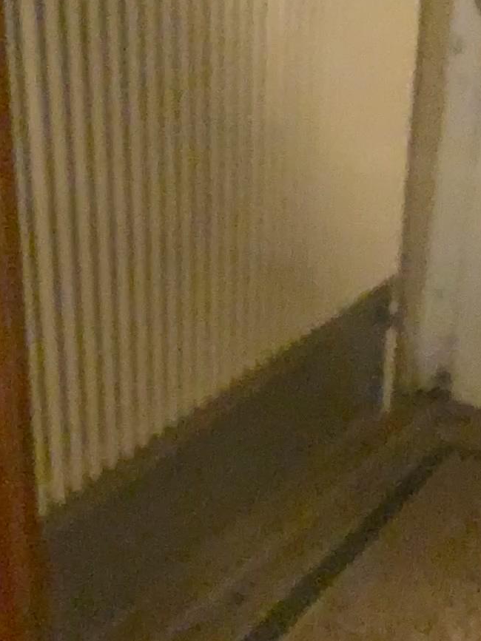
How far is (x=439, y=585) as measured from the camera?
2.46m

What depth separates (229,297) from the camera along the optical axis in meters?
2.31

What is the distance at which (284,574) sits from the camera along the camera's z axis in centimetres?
249

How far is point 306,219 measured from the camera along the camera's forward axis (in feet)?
8.31

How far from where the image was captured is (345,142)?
8.57 feet

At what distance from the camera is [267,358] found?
256 centimetres

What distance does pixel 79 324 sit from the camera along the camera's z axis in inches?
73.3

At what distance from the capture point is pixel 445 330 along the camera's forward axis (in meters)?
3.18

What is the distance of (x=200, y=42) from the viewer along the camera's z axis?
2031 mm
